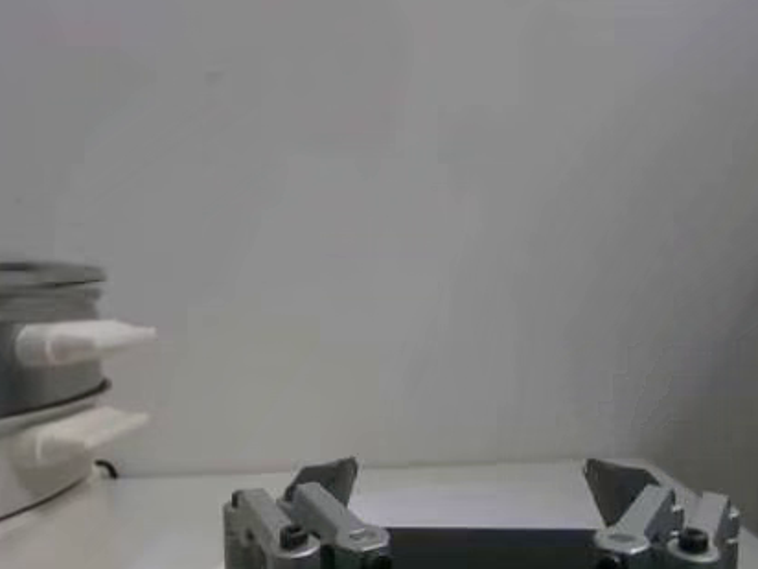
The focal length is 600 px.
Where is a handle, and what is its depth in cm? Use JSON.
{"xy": [59, 343], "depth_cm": 34.5}
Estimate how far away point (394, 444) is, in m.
0.723
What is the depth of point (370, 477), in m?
0.689
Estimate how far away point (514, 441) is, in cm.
73.5
